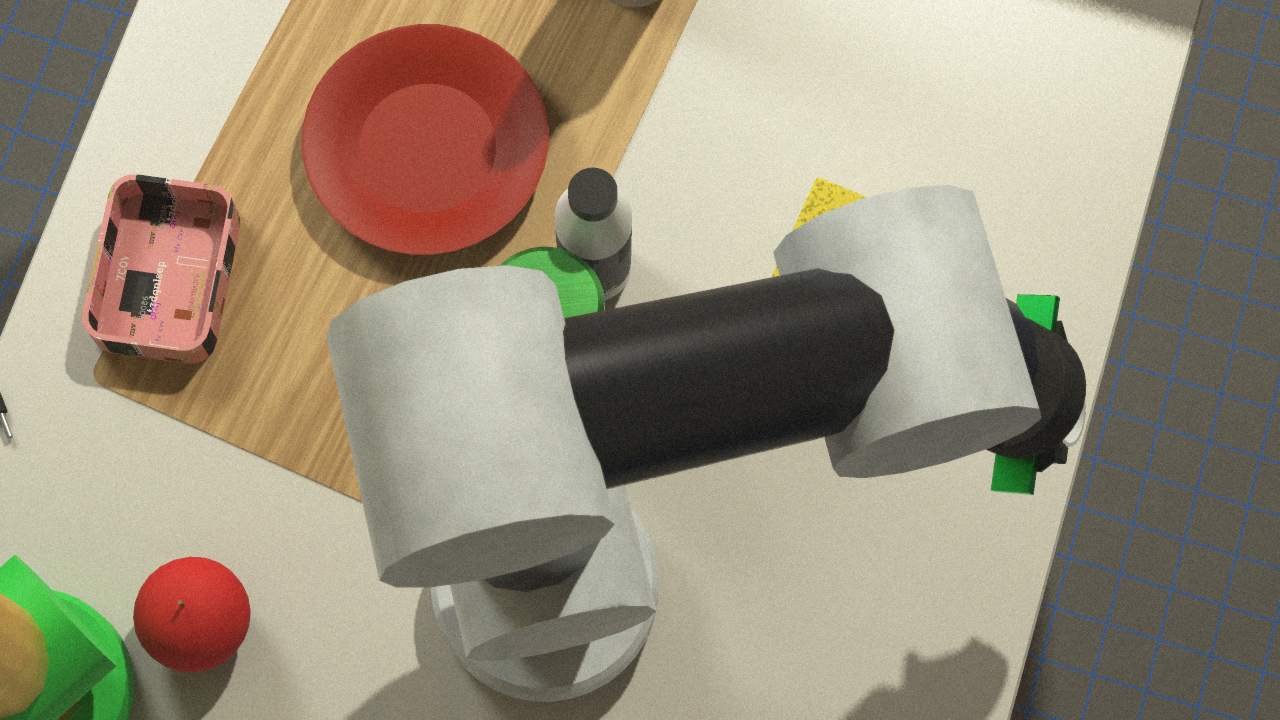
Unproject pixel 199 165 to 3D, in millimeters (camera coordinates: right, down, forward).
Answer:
(-294, -130, 1560)

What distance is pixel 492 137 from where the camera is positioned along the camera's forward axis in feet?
5.13

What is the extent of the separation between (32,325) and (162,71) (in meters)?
0.20

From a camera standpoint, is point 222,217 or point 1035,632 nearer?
point 222,217

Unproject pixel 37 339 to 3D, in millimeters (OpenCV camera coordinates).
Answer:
(-393, -13, 1525)

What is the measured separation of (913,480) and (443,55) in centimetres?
42.2

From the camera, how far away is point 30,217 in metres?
2.53

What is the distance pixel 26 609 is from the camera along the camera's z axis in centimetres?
133.4

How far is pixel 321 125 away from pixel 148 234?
0.14 m

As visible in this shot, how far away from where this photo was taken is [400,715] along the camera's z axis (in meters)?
1.46

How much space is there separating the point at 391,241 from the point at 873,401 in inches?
19.28

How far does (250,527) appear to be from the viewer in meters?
1.49

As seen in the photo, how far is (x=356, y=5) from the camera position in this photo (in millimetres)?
1592

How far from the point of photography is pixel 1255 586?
2.43 meters

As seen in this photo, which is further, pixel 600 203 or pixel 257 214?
pixel 257 214

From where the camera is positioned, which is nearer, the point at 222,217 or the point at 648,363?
the point at 648,363

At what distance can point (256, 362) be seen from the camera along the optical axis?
152.1 centimetres
